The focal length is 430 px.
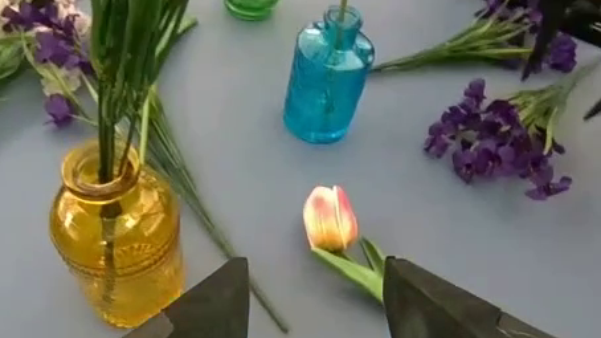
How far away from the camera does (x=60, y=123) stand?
34.4 cm

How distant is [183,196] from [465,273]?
0.742ft

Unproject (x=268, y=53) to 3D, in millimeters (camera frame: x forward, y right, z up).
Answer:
(457, -35, 120)

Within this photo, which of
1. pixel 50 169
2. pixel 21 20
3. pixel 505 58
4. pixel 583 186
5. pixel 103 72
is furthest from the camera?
pixel 505 58

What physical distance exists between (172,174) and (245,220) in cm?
7.0

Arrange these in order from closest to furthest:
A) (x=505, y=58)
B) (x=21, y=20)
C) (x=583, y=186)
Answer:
(x=21, y=20) < (x=583, y=186) < (x=505, y=58)

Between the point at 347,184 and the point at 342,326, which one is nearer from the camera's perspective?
the point at 342,326

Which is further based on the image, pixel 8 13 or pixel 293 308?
pixel 8 13

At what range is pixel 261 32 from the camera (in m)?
0.478

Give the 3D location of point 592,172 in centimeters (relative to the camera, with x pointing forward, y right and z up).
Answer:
(42.7, 28.2, -0.4)

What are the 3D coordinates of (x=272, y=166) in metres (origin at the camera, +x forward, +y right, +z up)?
(0.364, -0.025, 0.002)

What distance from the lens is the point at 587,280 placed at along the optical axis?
0.348m

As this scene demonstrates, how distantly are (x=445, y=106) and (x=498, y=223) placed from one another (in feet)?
0.455

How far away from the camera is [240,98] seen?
0.408 m

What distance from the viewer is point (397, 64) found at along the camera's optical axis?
0.471 metres

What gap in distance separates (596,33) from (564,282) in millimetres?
389

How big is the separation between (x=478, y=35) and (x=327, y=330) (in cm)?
38.4

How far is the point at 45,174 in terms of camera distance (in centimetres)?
32.0

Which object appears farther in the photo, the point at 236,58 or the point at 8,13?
the point at 236,58

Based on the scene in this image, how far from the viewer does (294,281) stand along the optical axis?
0.993 ft

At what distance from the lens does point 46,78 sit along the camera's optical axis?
35.7 cm

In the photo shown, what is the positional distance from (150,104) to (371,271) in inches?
8.86

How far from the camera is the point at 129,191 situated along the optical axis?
19.2 cm
